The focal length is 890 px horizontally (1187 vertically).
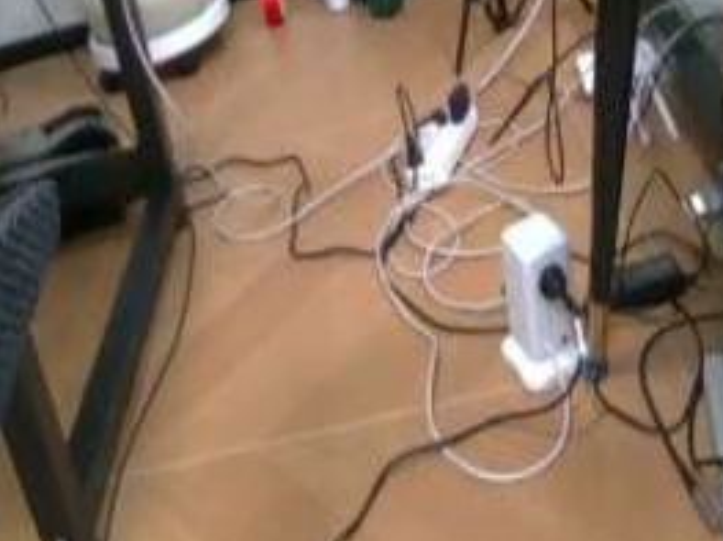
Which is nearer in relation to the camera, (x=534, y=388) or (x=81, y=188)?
(x=534, y=388)

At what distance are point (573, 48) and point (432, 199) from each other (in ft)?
1.723

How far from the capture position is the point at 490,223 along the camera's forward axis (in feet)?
5.108

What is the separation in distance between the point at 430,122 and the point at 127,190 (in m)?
0.613

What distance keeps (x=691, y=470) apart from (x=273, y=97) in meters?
1.316

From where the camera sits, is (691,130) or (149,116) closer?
(691,130)

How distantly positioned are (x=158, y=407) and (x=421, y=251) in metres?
0.486

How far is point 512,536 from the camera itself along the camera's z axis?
1082mm

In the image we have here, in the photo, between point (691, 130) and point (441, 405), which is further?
point (691, 130)

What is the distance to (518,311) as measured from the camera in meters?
1.240

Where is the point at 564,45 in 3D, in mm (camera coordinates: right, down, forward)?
(457, -379, 1976)

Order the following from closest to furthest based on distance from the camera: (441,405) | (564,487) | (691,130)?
(564,487) < (441,405) < (691,130)

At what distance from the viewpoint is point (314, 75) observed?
2181 mm

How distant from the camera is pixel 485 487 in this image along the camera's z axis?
1.145m

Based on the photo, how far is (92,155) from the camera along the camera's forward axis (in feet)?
5.748

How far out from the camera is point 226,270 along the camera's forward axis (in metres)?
1.639

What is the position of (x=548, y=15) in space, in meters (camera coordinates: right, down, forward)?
(0.446, -0.456, 2.096)

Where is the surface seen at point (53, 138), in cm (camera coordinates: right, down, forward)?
(-59.7, -19.4, 171.2)

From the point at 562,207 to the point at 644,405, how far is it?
422 mm

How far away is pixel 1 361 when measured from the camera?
0.124 m

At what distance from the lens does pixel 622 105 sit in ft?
3.374

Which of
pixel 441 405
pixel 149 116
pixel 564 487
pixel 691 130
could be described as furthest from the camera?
pixel 149 116

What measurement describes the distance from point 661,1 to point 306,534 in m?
1.086
